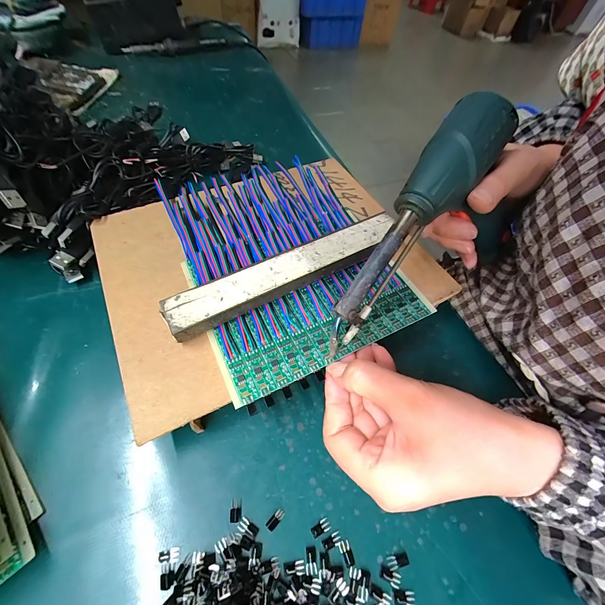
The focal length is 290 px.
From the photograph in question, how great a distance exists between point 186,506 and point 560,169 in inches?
13.26

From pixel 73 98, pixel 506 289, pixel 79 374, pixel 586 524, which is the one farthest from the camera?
pixel 73 98

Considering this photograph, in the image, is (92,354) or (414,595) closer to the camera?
(414,595)

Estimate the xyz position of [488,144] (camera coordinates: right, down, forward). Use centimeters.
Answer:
(11.6, -9.9, 17.9)

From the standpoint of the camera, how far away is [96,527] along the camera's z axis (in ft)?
0.565

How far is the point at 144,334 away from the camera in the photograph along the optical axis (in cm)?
20.4

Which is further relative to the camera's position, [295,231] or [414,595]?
[295,231]

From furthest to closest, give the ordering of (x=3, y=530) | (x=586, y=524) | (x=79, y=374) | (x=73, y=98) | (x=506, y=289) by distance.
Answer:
(x=73, y=98) > (x=506, y=289) > (x=79, y=374) > (x=3, y=530) > (x=586, y=524)

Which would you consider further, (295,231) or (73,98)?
(73,98)

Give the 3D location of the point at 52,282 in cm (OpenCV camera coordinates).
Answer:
(-22.7, -1.8, 26.0)

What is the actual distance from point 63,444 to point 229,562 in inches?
5.27

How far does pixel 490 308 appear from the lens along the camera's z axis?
10.08 inches

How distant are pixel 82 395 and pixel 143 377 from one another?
0.066 meters

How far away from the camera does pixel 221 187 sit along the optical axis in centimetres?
29.5

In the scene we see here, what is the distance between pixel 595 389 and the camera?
0.576ft

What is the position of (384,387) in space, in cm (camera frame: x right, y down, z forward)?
(4.6, 4.7, 15.9)

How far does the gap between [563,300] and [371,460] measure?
155 millimetres

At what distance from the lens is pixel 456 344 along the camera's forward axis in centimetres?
25.4

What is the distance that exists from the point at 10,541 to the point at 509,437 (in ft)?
0.875

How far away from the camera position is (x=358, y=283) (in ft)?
0.617

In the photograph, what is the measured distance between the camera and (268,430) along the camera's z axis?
0.675 ft

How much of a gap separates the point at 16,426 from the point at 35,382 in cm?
3.0

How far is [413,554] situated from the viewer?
172mm
